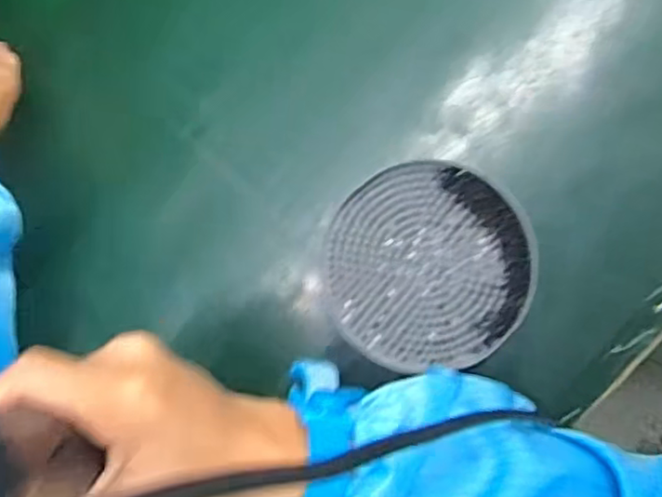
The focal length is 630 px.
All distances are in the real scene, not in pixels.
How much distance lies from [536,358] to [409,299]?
8.9 centimetres

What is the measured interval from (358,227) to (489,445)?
0.447ft

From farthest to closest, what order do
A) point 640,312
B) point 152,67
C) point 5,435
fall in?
point 152,67
point 640,312
point 5,435

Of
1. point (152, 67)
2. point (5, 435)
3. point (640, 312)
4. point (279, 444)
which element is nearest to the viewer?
point (5, 435)

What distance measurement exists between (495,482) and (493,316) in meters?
0.096

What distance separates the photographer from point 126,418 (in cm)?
22.4

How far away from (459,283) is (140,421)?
0.190 metres

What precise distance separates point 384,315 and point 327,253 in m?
0.047

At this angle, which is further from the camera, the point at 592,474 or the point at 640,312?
the point at 640,312

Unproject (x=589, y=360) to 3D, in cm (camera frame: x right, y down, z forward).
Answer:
(14.6, 6.3, 35.1)

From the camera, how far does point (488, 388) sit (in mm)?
315

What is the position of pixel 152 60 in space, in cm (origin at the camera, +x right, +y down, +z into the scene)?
(-12.3, -12.9, 43.3)

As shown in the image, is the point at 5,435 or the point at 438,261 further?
the point at 438,261

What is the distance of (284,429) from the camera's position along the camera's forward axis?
276 mm

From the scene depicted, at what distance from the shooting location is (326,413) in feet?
0.930

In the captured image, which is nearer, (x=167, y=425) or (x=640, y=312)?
(x=167, y=425)

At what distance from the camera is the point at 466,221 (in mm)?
347

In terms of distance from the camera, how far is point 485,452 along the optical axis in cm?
28.4

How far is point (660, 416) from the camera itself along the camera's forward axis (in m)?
0.961

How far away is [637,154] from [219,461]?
0.935 feet

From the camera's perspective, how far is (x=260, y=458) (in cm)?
25.6

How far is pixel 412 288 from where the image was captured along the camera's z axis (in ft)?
1.157

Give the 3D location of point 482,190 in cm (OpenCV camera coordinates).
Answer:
(8.4, -3.2, 34.4)
